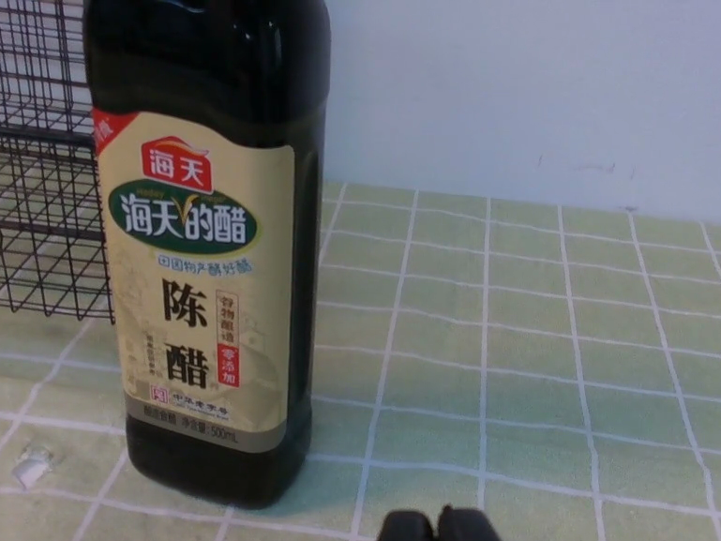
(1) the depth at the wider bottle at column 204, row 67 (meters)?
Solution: 0.233
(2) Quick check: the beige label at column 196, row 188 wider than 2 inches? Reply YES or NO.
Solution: YES
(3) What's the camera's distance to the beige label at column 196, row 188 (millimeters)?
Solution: 257
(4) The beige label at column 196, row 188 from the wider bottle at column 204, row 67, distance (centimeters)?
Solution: 3.8
